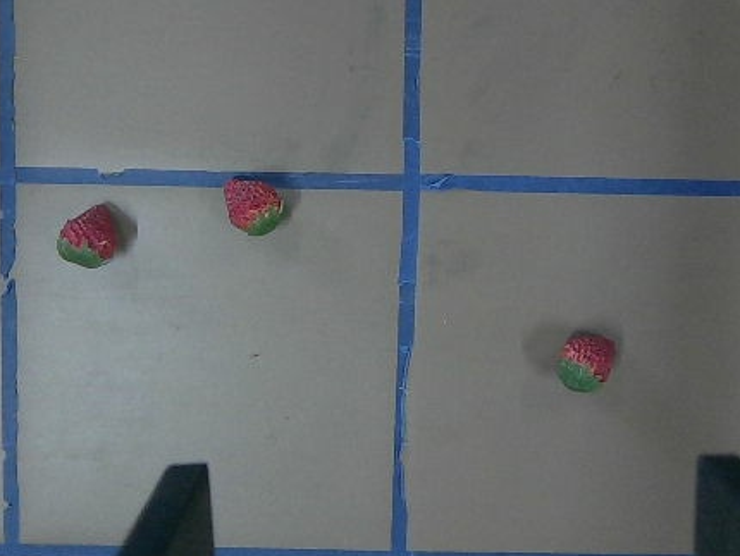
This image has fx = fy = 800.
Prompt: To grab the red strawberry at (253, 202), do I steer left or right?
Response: Left for the red strawberry at (253, 202).

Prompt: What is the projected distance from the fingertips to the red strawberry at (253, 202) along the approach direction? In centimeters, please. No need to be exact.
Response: The red strawberry at (253, 202): 30 centimeters.

